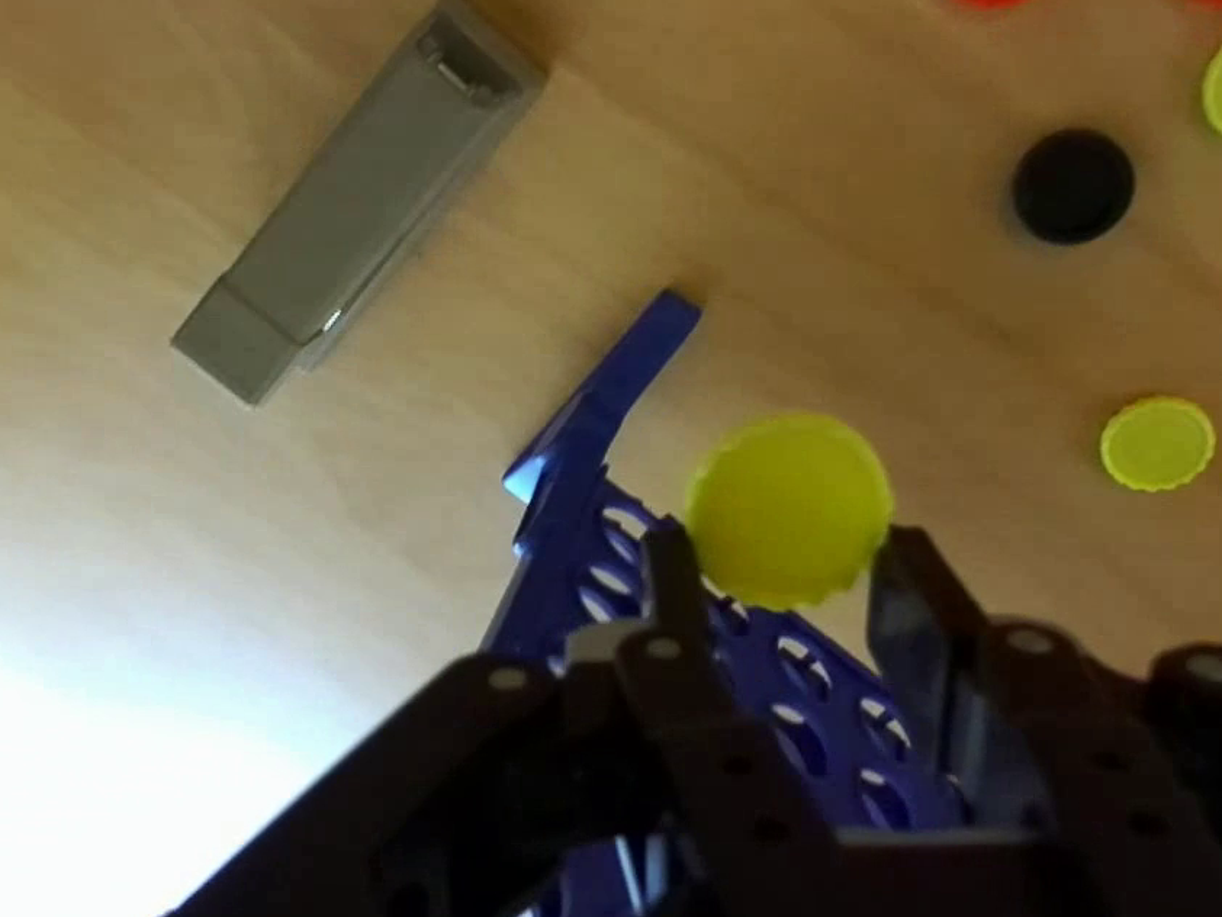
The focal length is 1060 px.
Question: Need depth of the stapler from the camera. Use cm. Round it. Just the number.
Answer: 32

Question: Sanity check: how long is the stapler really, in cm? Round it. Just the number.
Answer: 14

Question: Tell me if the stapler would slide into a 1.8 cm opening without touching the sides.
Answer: no

